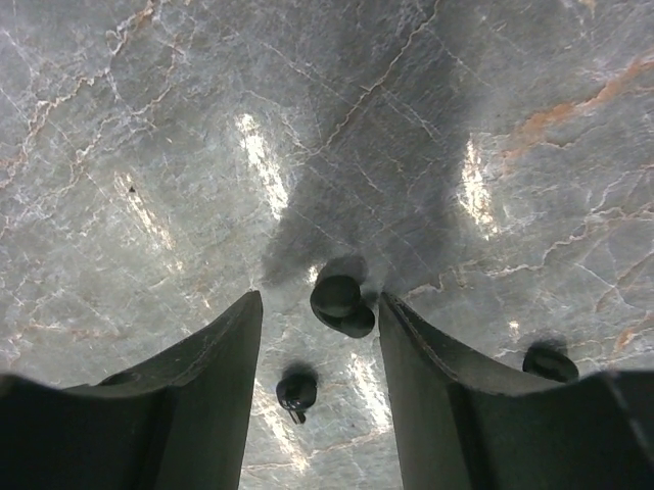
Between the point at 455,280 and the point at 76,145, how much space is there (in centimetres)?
14.6

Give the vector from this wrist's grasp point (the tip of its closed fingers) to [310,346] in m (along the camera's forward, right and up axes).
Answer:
(0.022, -0.004, -0.022)

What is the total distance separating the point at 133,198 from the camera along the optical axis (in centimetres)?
15.0

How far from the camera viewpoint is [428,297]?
0.150 metres

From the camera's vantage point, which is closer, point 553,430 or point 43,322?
point 553,430

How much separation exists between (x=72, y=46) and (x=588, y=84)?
0.156 metres

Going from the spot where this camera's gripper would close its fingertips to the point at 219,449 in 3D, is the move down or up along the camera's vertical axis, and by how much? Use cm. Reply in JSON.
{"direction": "down", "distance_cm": 2.5}

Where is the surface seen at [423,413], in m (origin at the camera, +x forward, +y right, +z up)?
(0.086, 0.021, -0.036)

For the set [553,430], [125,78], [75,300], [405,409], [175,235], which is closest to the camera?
[553,430]

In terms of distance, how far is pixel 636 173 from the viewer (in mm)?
118

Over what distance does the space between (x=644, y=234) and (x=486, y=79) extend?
72 millimetres

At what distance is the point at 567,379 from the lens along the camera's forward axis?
14.3cm

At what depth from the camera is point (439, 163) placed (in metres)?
0.126

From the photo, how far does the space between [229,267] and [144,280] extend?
4.0 centimetres

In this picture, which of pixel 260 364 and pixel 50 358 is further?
pixel 50 358

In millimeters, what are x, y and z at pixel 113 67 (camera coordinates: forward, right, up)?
(128, -68, 58)

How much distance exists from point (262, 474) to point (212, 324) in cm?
15.2

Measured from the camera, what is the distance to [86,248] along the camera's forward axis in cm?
16.5

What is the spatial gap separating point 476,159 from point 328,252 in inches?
2.34

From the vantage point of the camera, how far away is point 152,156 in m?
0.140

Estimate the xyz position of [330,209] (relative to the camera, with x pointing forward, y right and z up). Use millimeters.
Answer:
(139, 2, 13)

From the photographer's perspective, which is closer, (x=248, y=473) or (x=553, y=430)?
(x=553, y=430)

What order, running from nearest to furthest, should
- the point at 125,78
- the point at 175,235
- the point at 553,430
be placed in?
the point at 553,430 → the point at 125,78 → the point at 175,235

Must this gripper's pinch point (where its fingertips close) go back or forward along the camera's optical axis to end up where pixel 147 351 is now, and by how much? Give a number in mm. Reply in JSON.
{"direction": "forward", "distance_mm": 39}

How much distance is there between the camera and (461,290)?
0.146 metres

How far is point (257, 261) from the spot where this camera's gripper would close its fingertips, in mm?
29

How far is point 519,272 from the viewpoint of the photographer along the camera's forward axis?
0.139 metres
